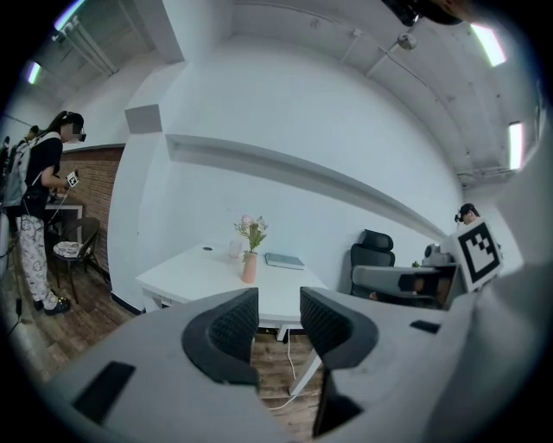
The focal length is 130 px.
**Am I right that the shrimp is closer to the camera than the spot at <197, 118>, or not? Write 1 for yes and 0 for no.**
I can't tell, because I don't see any shrimp.

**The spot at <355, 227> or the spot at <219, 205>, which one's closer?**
From the camera's viewpoint, the closer of the spot at <219, 205> and the spot at <355, 227> is the spot at <219, 205>.

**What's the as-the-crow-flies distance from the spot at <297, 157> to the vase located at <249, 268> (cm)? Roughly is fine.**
The actual distance between the spot at <297, 157> and the vase located at <249, 268> is close to 73 cm.

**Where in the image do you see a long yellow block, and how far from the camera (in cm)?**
I can't find the long yellow block in this picture.

